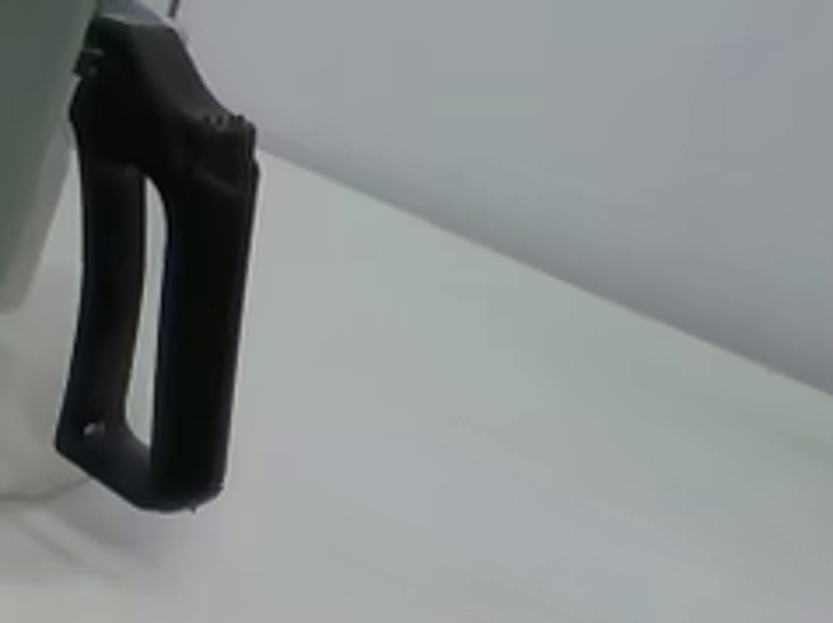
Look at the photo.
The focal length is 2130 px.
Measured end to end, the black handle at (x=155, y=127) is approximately 11cm.
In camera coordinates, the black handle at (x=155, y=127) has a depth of 47cm.
